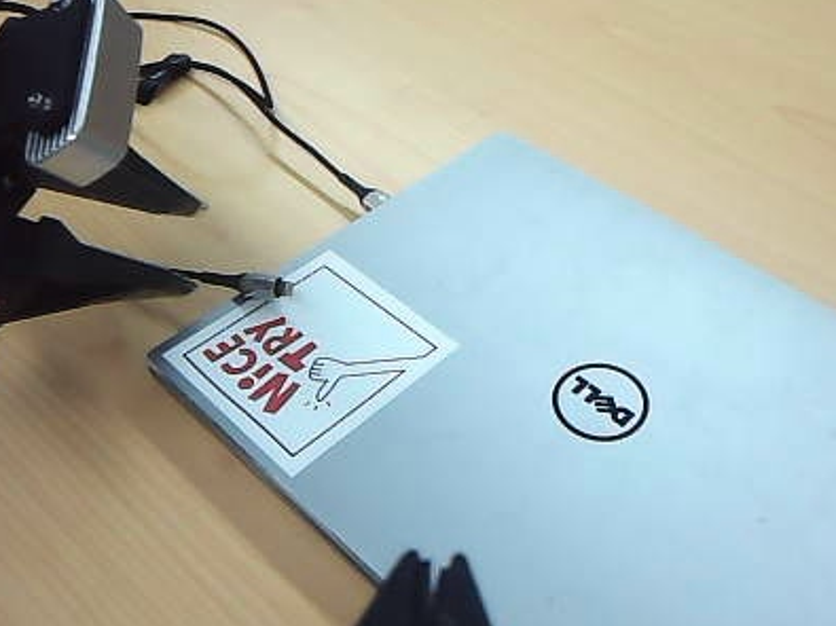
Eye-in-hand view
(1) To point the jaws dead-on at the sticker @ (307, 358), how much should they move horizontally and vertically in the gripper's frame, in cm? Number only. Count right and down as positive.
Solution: [-9.1, 18.5]
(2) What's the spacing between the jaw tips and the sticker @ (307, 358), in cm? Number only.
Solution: 33.0
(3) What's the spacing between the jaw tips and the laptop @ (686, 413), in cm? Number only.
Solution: 31.4
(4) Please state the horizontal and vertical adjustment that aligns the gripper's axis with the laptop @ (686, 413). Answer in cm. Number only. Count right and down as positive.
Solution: [6.9, 19.4]
